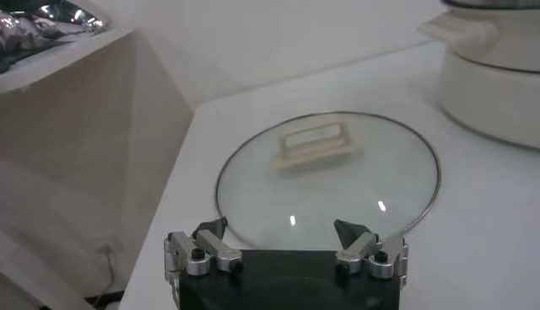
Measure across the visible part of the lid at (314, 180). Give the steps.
Actual size ≈ 27.6 cm
Endpoints: (218, 180), (439, 180)
Size in the image = 439 - 218 = 221 px
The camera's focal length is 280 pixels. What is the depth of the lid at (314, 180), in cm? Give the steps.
Depth = focal length · actual size / size in the image = 280 · 27.6 / 221 = 35.0 cm
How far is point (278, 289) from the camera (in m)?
0.128
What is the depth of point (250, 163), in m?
0.411
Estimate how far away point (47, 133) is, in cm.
70.8
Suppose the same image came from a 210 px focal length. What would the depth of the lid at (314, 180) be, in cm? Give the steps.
Depth = focal length · actual size / size in the image = 210 · 27.6 / 221 = 26.2 cm
